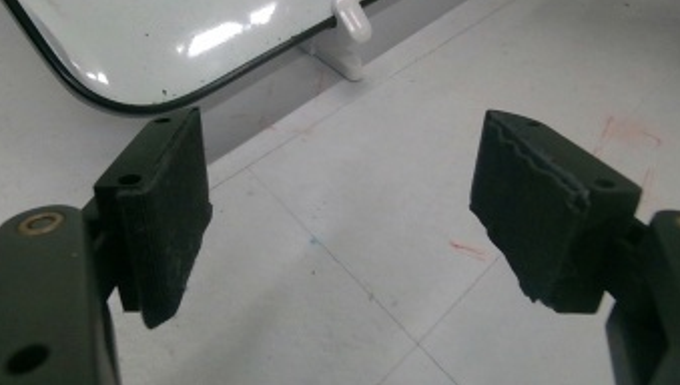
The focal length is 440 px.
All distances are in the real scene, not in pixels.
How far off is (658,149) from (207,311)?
211 millimetres

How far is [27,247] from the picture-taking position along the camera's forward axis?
6.6cm

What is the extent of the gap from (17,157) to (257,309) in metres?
0.118

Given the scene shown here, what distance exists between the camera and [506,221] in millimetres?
99

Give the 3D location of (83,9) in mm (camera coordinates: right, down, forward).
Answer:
(-83, -60, 133)

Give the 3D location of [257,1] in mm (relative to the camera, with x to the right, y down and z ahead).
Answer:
(-32, -76, 167)

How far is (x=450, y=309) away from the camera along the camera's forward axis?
15.2 cm

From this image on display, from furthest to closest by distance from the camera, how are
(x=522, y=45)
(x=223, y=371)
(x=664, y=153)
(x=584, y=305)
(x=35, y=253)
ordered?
(x=522, y=45), (x=664, y=153), (x=223, y=371), (x=584, y=305), (x=35, y=253)

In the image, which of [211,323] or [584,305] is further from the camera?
[211,323]

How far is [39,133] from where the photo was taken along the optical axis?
0.174 metres

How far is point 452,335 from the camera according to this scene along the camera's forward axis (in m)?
0.147

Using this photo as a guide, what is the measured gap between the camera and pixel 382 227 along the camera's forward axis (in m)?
0.167

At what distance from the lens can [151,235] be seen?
7.5 cm

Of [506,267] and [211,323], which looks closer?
[211,323]

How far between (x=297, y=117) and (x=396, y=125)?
0.045 m

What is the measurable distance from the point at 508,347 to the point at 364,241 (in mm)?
59

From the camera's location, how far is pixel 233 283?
0.147 metres

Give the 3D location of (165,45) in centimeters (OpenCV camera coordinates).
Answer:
(-6.1, -5.2, 14.7)

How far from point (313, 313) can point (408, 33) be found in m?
0.164

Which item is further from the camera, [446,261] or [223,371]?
[446,261]

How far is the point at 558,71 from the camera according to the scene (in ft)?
0.765

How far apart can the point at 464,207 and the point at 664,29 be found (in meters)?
0.198

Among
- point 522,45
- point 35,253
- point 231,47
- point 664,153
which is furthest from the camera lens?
point 522,45
